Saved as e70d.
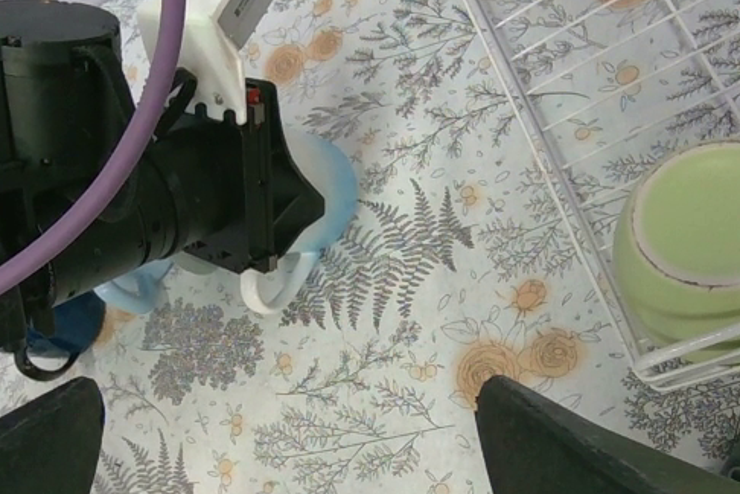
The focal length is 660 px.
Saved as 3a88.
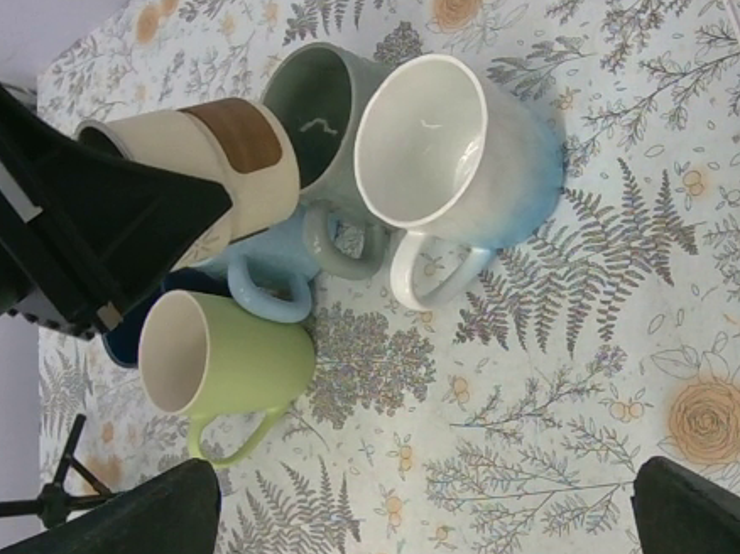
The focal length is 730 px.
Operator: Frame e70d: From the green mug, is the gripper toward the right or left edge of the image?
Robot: Left
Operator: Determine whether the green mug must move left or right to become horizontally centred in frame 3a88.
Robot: Right
